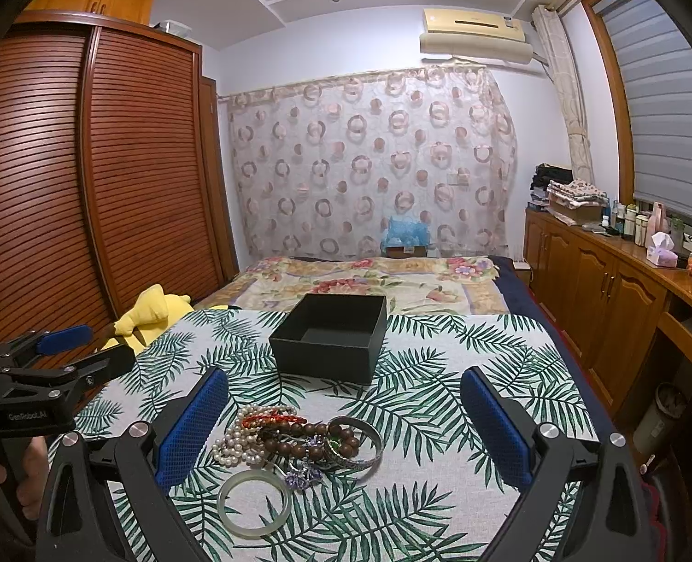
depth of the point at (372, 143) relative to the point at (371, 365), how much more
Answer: about 1657 millimetres
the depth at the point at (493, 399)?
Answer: about 82 millimetres
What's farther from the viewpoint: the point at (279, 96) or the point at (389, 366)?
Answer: the point at (279, 96)
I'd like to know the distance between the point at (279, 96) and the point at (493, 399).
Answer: about 2489 millimetres
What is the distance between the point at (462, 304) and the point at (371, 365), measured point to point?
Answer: about 860 millimetres
